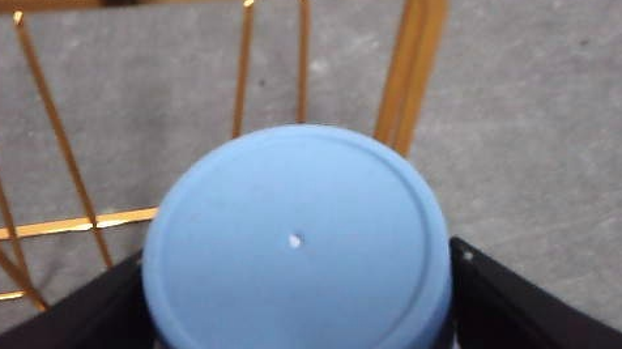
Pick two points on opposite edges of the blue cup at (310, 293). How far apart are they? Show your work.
Real size ≈ 4.9 cm
Endpoints: (148, 304), (450, 284)
Size in pixels = √((450 - 148)² + (304 - 284)²) = 303 px
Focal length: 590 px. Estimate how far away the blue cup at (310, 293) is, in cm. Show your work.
Depth = focal length × real size / size in pixels = 590 × 4.9 / 303 = 9.5 cm
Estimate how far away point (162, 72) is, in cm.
36.7
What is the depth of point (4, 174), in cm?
30.7
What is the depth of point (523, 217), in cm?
30.9
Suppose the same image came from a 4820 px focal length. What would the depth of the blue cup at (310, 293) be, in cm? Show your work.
Depth = focal length × real size / size in pixels = 4820 × 4.9 / 303 = 77.9 cm
